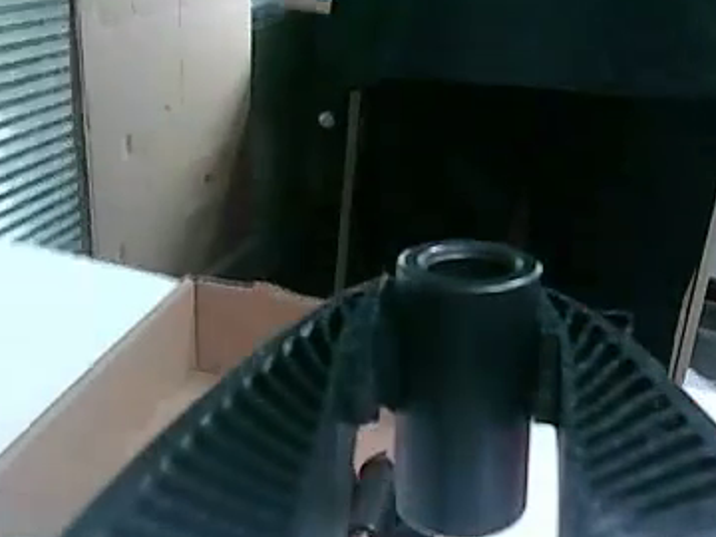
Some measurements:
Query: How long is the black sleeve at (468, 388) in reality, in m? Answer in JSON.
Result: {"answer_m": 0.043}
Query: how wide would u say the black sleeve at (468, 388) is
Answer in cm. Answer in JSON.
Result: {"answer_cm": 2.0}
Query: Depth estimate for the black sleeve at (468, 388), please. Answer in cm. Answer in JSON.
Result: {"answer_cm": 12.5}
